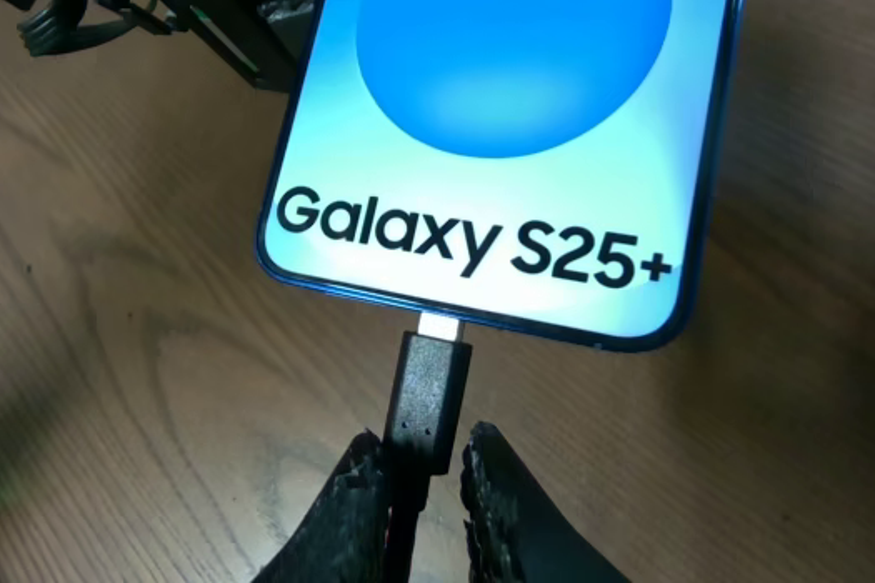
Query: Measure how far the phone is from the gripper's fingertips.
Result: 0.051 m
